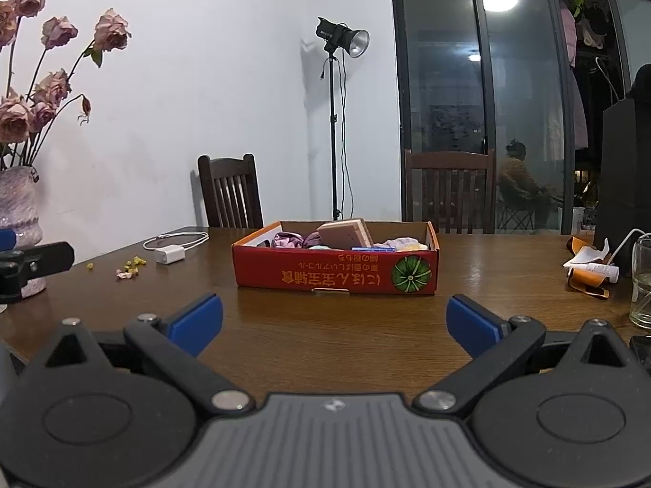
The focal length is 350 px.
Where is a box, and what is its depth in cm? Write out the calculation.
Location: (401, 273)
Opposite edges: (232, 256), (438, 258)
Size in pixels = √((438 - 232)² + (258 - 256)²) = 206 px
Real size ≈ 32.6 cm
Depth = focal length · real size / size in pixels = 350 · 32.6 / 206 = 55.4 cm
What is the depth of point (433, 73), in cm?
217.2
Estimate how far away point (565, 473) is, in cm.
3.2
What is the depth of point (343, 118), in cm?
222.9
